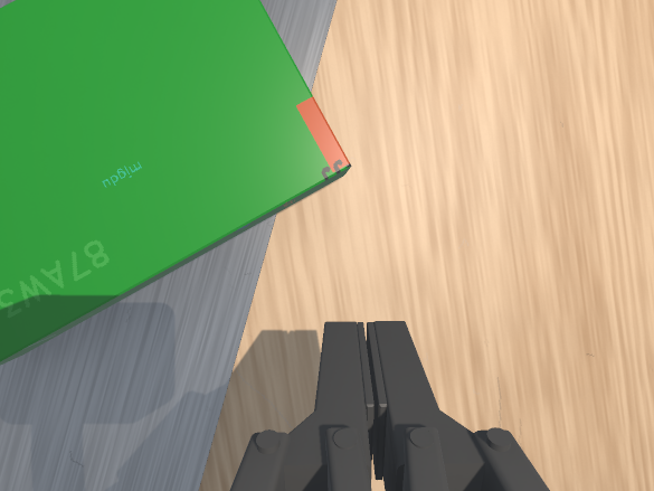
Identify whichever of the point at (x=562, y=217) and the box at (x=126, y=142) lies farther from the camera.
The point at (x=562, y=217)
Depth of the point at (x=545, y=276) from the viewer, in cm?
20.9 centimeters
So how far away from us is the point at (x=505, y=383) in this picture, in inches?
8.3 inches
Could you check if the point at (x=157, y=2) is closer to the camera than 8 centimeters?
No
